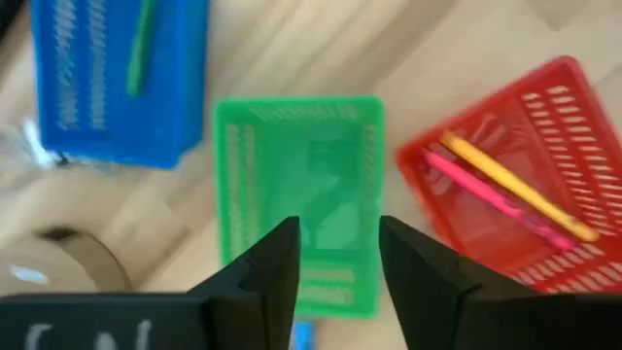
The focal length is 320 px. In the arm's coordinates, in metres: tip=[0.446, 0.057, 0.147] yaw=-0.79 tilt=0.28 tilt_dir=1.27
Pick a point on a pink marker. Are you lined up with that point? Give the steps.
Pink marker: at (480, 189)
Where the gripper would land: (351, 182)
Error right in the image ≈ 0.094 m
Error up in the image ≈ -0.002 m
Image right, in the arm's axes = (cos(yaw), sin(yaw)) = (cos(-0.79), sin(-0.79)) = (0.704, -0.710)
Image up, in the arm's axes = (-sin(yaw), cos(yaw)) = (0.710, 0.704)
Move = error right · image right + error up · image up = 0.094 · (0.704, -0.710) + (-0.002) · (0.710, 0.704) = (0.065, -0.068) m
New position = tip + move = (0.446, 0.057) + (0.065, -0.068) = (0.511, -0.011) m
Distance to move = √(0.065² + (-0.068)²) = 0.094 m
Lined up (within 0.02 m)? 0.094 ≥ 0.02, so no
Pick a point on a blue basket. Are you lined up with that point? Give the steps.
Blue basket: at (107, 125)
Where the gripper would land: (351, 182)
Error right in the image ≈ -0.215 m
Error up in the image ≈ 0.047 m
Image right, in the arm's axes = (cos(yaw), sin(yaw)) = (cos(-0.79), sin(-0.79)) = (0.704, -0.710)
Image up, in the arm's axes = (-sin(yaw), cos(yaw)) = (0.710, 0.704)
Move = error right · image right + error up · image up = -0.215 · (0.704, -0.710) + 0.047 · (0.710, 0.704) = (-0.118, 0.186) m
New position = tip + move = (0.446, 0.057) + (-0.118, 0.186) = (0.328, 0.243) m
Distance to move = √((-0.118)² + 0.186²) = 0.220 m
Lined up (within 0.02 m)? 0.220 ≥ 0.02, so no
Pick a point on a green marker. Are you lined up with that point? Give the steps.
Green marker: at (137, 68)
Where the gripper would land: (351, 182)
Error right in the image ≈ -0.180 m
Error up in the image ≈ 0.095 m
Image right, in the arm's axes = (cos(yaw), sin(yaw)) = (cos(-0.79), sin(-0.79)) = (0.704, -0.710)
Image up, in the arm's axes = (-sin(yaw), cos(yaw)) = (0.710, 0.704)
Move = error right · image right + error up · image up = -0.180 · (0.704, -0.710) + 0.095 · (0.710, 0.704) = (-0.059, 0.195) m
New position = tip + move = (0.446, 0.057) + (-0.059, 0.195) = (0.387, 0.252) m
Distance to move = √((-0.059)² + 0.195²) = 0.204 m
Lined up (within 0.02 m)? 0.204 ≥ 0.02, so no
